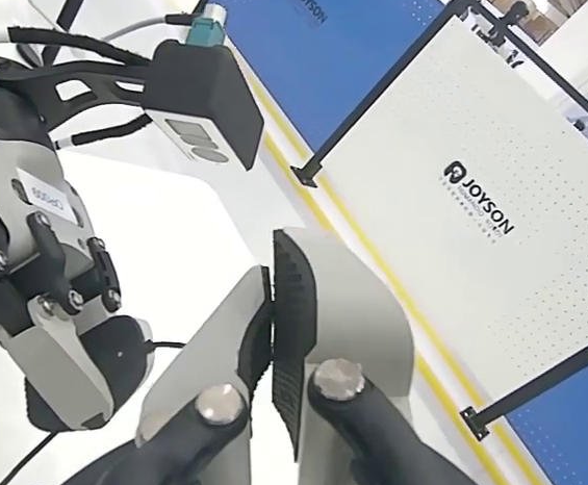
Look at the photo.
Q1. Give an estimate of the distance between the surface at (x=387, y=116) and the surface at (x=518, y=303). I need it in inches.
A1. 29.6 in

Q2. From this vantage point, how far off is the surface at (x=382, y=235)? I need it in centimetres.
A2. 180.1 cm

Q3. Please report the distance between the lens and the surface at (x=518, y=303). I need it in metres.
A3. 1.580 m

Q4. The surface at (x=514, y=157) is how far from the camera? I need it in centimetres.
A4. 157.0 cm

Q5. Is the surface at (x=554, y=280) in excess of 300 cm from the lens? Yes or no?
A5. no

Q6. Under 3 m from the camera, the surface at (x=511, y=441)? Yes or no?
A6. yes

